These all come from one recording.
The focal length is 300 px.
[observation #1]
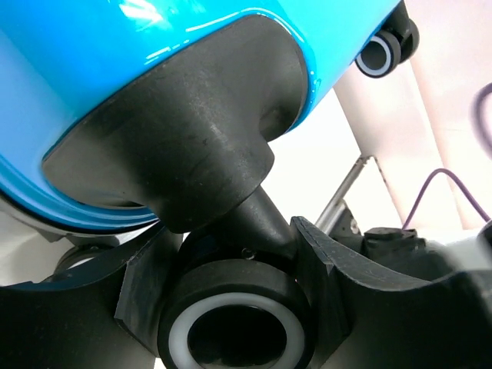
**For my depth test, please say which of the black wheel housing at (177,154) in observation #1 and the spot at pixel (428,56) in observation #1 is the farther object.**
Of the black wheel housing at (177,154) in observation #1 and the spot at pixel (428,56) in observation #1, the more distant from the viewpoint is the spot at pixel (428,56) in observation #1.

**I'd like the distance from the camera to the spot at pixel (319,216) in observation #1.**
The camera sees the spot at pixel (319,216) in observation #1 at a depth of 52.2 centimetres.

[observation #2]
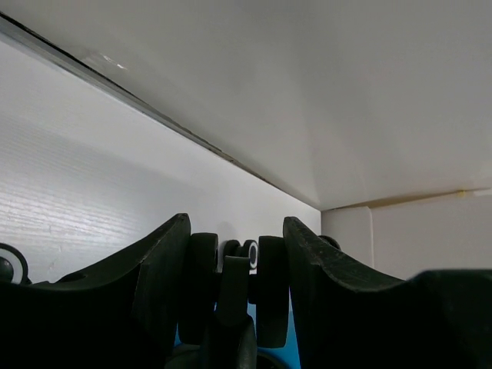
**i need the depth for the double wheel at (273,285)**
Along the camera's viewing axis, the double wheel at (273,285) is 13.1 centimetres out.

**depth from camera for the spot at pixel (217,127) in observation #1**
Relative to the camera, the spot at pixel (217,127) in observation #1 sits at a depth of 8.3 centimetres.

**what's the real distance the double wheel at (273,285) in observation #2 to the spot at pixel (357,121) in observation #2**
The distance of the double wheel at (273,285) in observation #2 from the spot at pixel (357,121) in observation #2 is about 41.3 centimetres.

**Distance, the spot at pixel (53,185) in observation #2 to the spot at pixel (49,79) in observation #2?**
The Euclidean distance from the spot at pixel (53,185) in observation #2 to the spot at pixel (49,79) in observation #2 measures 12.5 centimetres.

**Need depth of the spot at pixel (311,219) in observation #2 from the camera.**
In camera coordinates, the spot at pixel (311,219) in observation #2 has a depth of 90.9 centimetres.

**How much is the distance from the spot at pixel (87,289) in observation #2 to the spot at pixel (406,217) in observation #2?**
From the spot at pixel (87,289) in observation #2 to the spot at pixel (406,217) in observation #2 it is 91.4 centimetres.

